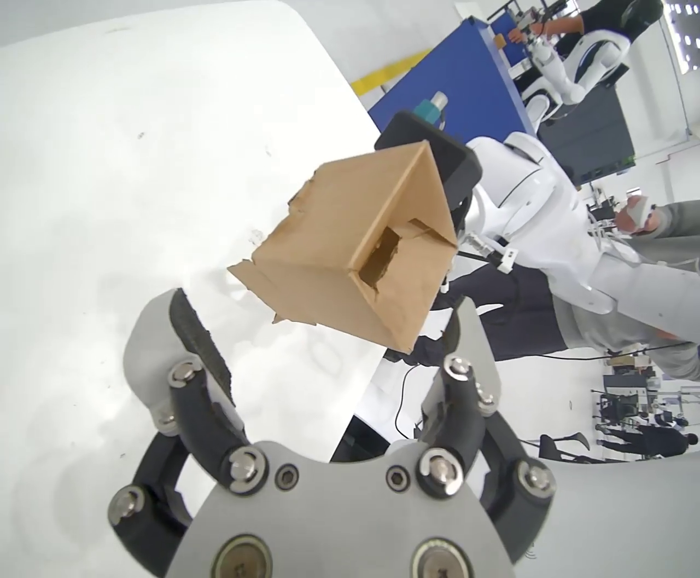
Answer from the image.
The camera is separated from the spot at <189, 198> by 30.5 centimeters.
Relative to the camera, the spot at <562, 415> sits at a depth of 314.6 centimeters.
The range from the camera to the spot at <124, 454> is 22.7 centimeters.
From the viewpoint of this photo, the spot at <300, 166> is 41.9 centimeters away.
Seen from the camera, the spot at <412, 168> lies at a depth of 11.9 centimeters.
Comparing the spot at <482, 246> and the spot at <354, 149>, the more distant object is the spot at <354, 149>.
